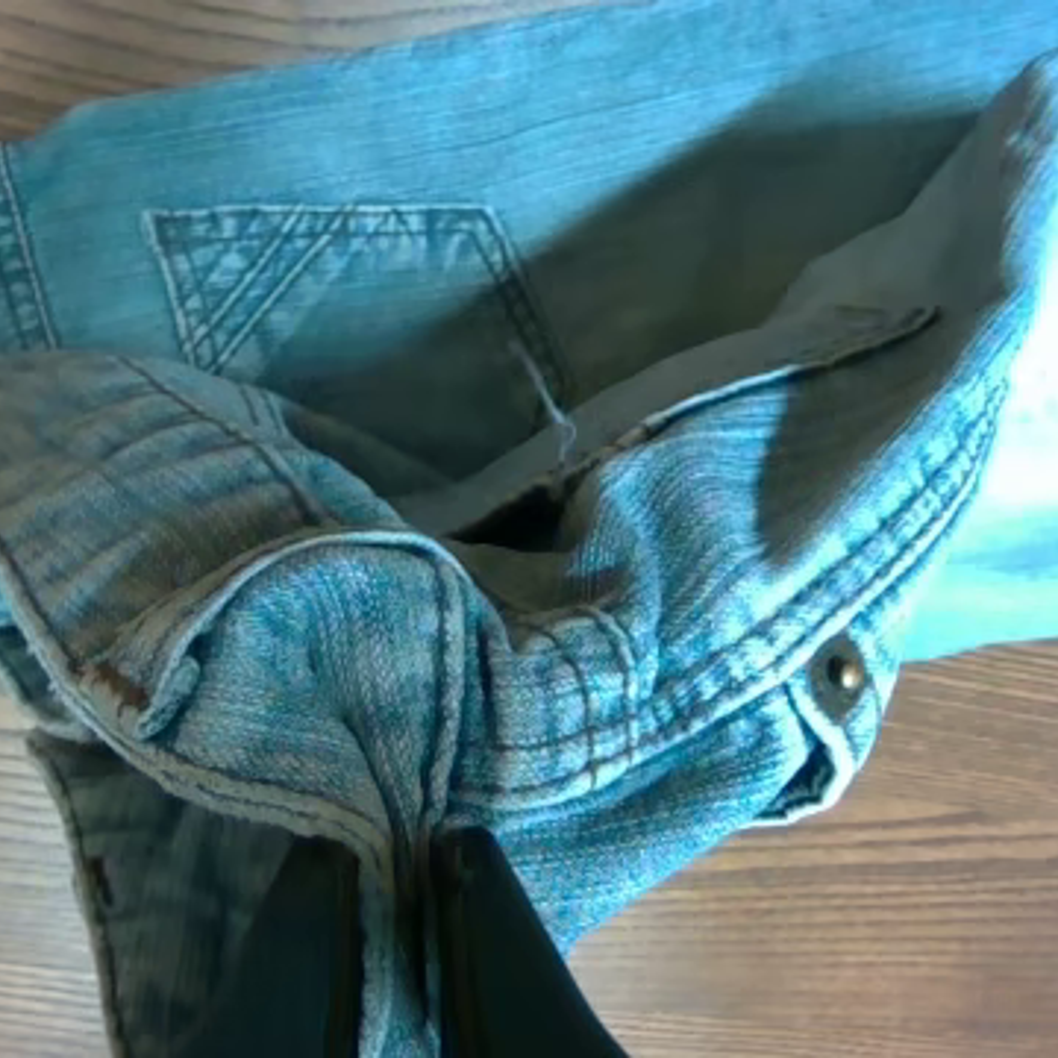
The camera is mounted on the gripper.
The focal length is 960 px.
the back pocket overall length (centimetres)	11.3
